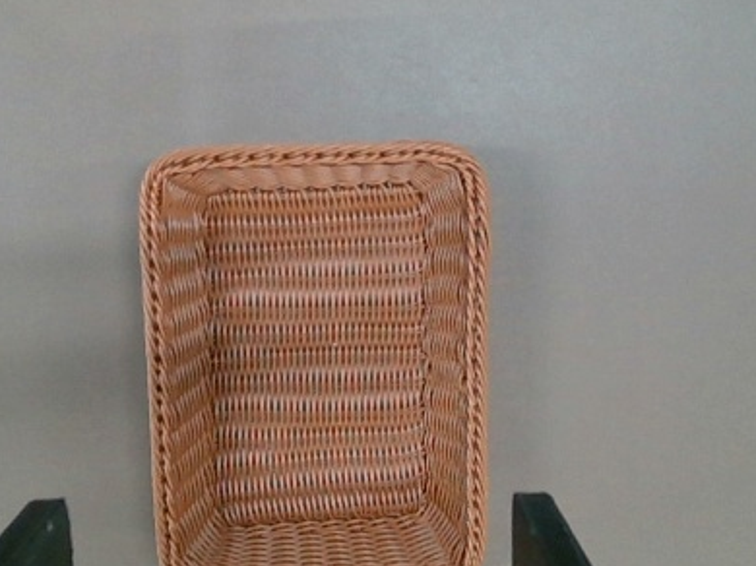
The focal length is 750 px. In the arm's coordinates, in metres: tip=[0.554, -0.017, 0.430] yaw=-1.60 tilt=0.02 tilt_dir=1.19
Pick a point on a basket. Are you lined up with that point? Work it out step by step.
Basket: pixel (318, 272)
Where the gripper would land: (333, 254)
Gap right in the image ≈ -0.012 m
Gap up in the image ≈ -0.014 m
Image right, in the arm's axes = (cos(yaw), sin(yaw)) = (cos(-1.60), sin(-1.60)) = (-0.029, -1.000)
Image up, in the arm's axes = (-sin(yaw), cos(yaw)) = (1.000, -0.029)
Move = gap right × image right + gap up × image up = -0.012 × (-0.029, -1.000) + (-0.014) × (1.000, -0.029) = (-0.014, 0.012) m
Goal = tip + move = (0.554, -0.017) + (-0.014, 0.012) = (0.540, -0.005) m
Distance to move = √((-0.014)² + 0.012²) = 0.018 m
Lined up (within 0.02 m)? 0.018 < 0.02, so yes
